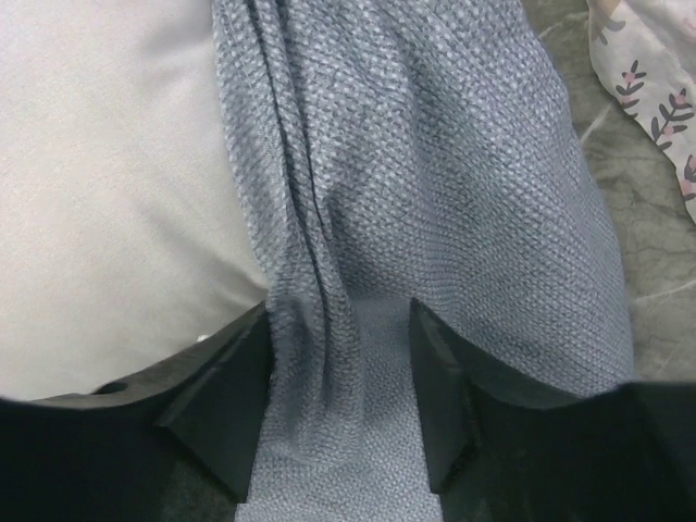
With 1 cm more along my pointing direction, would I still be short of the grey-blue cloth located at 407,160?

yep

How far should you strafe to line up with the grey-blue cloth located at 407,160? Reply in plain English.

About 2.1 cm right.

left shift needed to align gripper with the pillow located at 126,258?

yep

